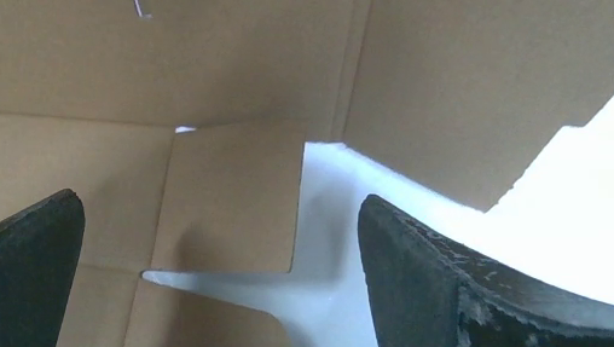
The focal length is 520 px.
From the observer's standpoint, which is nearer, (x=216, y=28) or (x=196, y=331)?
(x=216, y=28)

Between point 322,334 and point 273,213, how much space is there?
0.142ft

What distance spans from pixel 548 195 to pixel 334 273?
0.089 meters

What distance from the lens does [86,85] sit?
0.184 meters

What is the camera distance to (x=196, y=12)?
0.484ft

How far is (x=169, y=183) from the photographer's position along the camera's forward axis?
198 millimetres

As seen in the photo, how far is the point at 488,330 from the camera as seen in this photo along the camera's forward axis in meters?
0.077

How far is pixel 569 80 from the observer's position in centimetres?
14.1

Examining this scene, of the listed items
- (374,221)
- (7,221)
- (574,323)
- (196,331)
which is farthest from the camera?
(196,331)

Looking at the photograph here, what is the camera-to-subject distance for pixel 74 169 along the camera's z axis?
198 millimetres

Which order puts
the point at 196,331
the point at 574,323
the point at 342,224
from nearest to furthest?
1. the point at 574,323
2. the point at 196,331
3. the point at 342,224

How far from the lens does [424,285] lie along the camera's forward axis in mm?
101

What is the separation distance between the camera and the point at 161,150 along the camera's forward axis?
8.06 inches

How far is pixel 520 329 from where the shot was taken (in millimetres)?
69

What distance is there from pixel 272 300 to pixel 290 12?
0.098m

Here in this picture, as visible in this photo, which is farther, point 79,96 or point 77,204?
point 79,96

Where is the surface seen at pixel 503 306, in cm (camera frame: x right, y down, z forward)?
(2.7, 1.9, 7.8)

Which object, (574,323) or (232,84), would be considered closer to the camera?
(574,323)

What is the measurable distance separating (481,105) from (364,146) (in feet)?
0.180

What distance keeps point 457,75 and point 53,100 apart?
15.0 cm

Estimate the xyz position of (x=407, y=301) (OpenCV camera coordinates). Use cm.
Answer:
(2.0, 2.6, 11.1)

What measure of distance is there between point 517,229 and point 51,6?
179 millimetres

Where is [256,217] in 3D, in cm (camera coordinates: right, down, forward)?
(-1.8, 1.5, 18.3)
